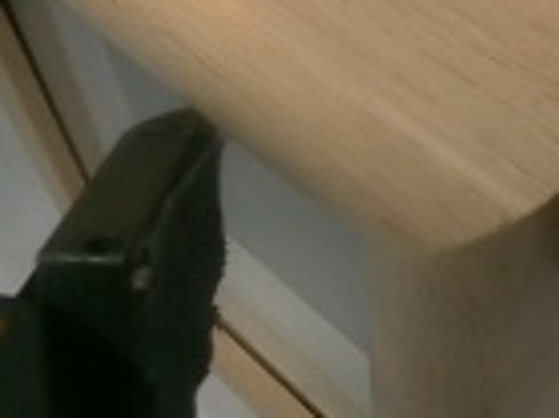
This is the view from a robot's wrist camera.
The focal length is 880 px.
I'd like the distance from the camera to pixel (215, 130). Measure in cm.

8.5

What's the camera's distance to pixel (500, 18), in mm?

74

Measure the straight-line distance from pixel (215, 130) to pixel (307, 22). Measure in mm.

15

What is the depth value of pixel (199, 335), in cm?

8.3

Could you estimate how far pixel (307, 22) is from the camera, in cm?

7.6

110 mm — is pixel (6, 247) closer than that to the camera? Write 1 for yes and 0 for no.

0

